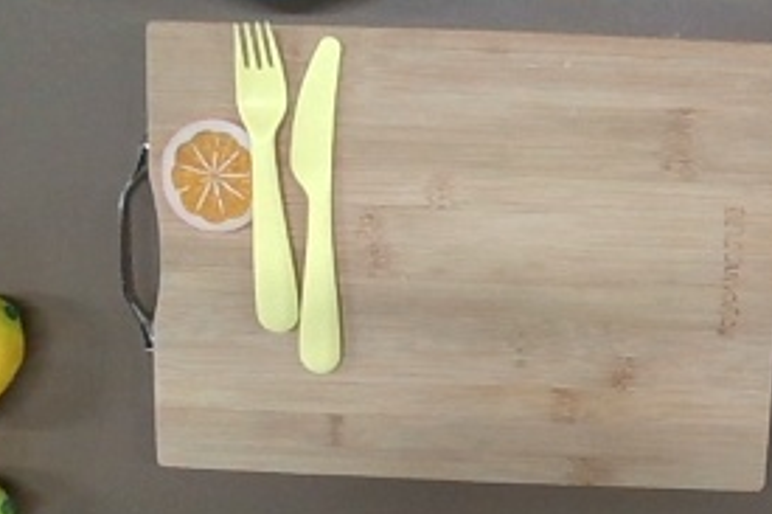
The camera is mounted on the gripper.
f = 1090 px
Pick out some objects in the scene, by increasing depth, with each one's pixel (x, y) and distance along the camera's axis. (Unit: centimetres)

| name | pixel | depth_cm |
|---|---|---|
| yellow fork | [259, 68] | 54.6 |
| yellow knife | [313, 139] | 55.2 |
| orange slice | [206, 169] | 55.6 |

